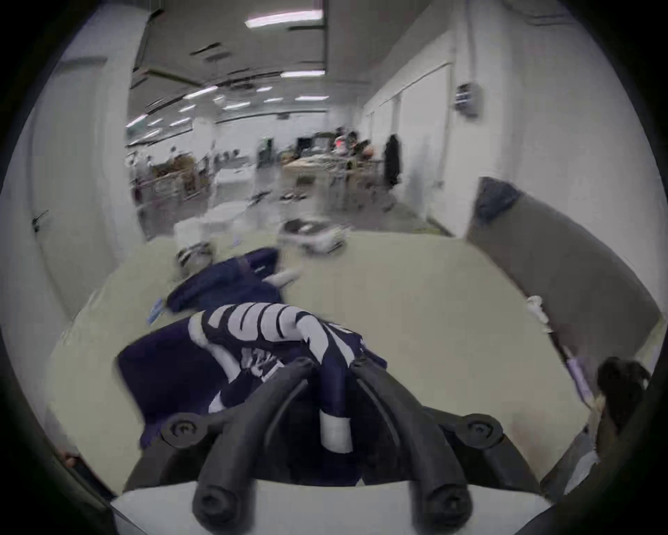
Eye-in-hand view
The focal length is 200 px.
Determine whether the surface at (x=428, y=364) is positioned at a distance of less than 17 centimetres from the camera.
nope
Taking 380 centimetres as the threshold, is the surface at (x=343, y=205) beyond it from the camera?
nope
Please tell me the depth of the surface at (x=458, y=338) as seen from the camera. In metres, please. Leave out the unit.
0.438
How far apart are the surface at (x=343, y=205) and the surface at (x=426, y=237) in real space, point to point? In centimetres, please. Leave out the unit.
219.5
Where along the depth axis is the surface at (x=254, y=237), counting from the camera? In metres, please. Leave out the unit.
0.887
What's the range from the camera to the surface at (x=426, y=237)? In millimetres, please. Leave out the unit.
983
